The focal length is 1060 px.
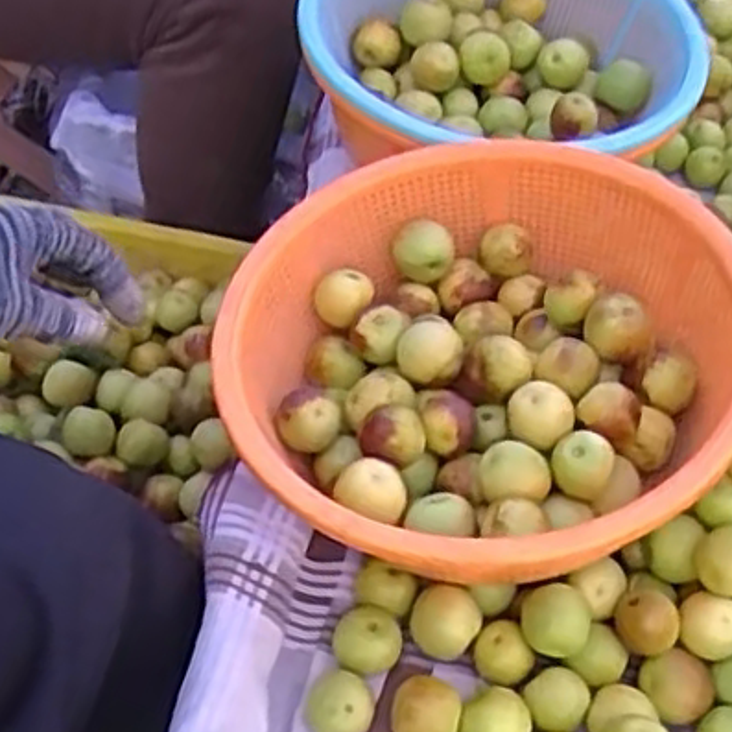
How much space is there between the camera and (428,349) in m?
0.569

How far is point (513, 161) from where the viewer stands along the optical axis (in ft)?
2.034

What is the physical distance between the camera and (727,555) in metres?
0.499

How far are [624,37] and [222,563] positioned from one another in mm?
540

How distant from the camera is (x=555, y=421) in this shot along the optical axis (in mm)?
528

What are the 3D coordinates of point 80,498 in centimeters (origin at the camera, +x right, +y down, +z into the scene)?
(-11.6, 5.4, 44.0)

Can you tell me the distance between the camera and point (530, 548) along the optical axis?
0.436 meters

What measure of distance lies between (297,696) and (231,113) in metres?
0.548

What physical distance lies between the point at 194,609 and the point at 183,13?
1.724 ft

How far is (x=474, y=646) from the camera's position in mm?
515

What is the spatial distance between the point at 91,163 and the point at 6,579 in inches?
30.66

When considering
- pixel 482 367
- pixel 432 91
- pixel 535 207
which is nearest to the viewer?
pixel 482 367

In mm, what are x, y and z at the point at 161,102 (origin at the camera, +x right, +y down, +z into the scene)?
(-177, -228, 930)

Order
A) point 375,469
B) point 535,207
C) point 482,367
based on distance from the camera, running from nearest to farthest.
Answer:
1. point 375,469
2. point 482,367
3. point 535,207

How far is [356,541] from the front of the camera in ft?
1.529

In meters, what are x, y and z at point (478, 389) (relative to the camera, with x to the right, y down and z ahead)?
(0.059, 0.013, 0.559)

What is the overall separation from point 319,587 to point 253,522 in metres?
0.048

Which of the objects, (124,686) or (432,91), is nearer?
(124,686)

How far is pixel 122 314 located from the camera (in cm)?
57.7

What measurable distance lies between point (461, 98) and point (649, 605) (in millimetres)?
411

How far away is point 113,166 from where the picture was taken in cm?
108.0

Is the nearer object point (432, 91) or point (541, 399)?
point (541, 399)

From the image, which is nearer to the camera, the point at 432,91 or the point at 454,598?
the point at 454,598
